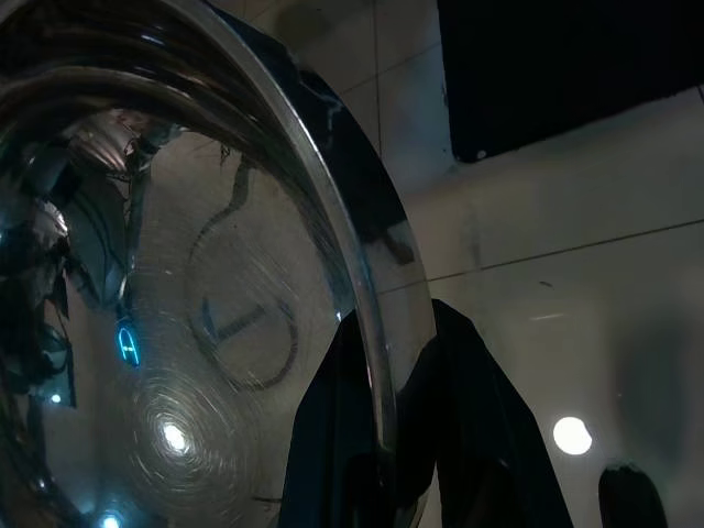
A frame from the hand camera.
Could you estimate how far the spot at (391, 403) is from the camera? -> Around 6.9 centimeters.
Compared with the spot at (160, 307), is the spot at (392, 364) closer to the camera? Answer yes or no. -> yes
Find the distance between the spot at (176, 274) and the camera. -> Maybe 13.6 centimeters.
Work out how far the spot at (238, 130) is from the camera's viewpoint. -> That's 10.9 centimeters.
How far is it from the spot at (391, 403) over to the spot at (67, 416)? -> About 13.8 centimeters apart.
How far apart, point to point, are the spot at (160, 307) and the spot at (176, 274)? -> I'd say 1.4 centimeters.
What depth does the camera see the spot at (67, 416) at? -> 15.3 centimeters.
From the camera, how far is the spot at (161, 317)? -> That's 14.1 centimeters.
